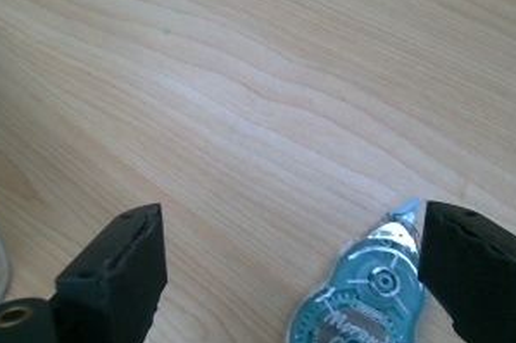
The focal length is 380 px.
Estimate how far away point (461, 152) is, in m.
0.18
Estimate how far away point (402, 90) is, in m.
0.19
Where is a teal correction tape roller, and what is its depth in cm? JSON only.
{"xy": [361, 331], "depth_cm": 14.2}
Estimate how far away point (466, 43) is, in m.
0.20
